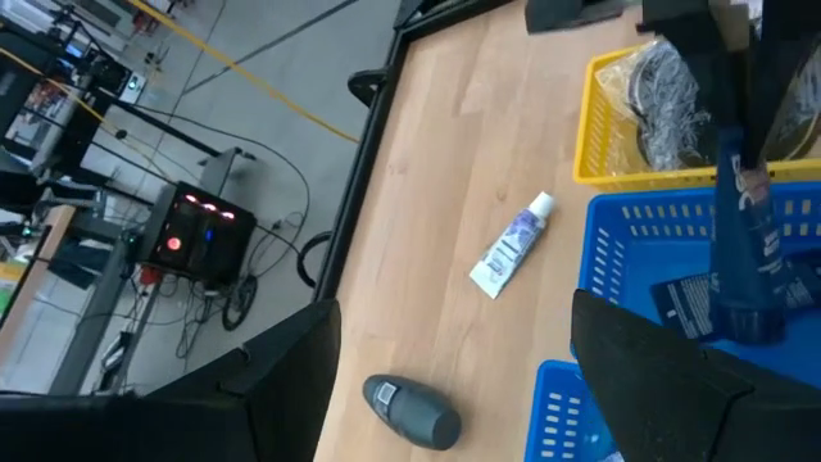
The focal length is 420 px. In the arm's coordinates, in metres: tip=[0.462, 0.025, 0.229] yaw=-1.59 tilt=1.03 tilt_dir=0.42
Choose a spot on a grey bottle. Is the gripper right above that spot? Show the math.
Grey bottle: pixel (414, 411)
Where the gripper would land: (633, 412)
Gap right in the image ≈ -0.151 m
Gap up in the image ≈ 0.009 m
Image right, in the arm's axes = (cos(yaw), sin(yaw)) = (cos(-1.59), sin(-1.59)) = (-0.019, -1.000)
Image up, in the arm's axes = (-sin(yaw), cos(yaw)) = (1.000, -0.019)
Move = gap right × image right + gap up × image up = -0.151 × (-0.019, -1.000) + 0.009 × (1.000, -0.019) = (0.012, 0.151) m
New position = tip + move = (0.462, 0.025) + (0.012, 0.151) = (0.474, 0.176) m
Length of the move = √(0.012² + 0.151²) = 0.151 m
Lined up (within 0.02 m)? 0.151 ≥ 0.02, so no
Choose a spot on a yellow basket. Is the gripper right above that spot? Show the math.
Yellow basket: pixel (594, 128)
Where the gripper would land: (633, 412)
Gap right in the image ≈ 0.032 m, after correcting for the viewing angle (in raw pixels, the point is left of the landing spot)
Gap up in the image ≈ 0.194 m
Image right, in the arm's axes = (cos(yaw), sin(yaw)) = (cos(-1.59), sin(-1.59)) = (-0.019, -1.000)
Image up, in the arm's axes = (-sin(yaw), cos(yaw)) = (1.000, -0.019)
Move = gap right × image right + gap up × image up = 0.032 × (-0.019, -1.000) + 0.194 × (1.000, -0.019) = (0.193, -0.036) m
New position = tip + move = (0.462, 0.025) + (0.193, -0.036) = (0.655, -0.011) m
Length of the move = √(0.193² + (-0.036)²) = 0.196 m
Lined up (within 0.02 m)? 0.196 ≥ 0.02, so no
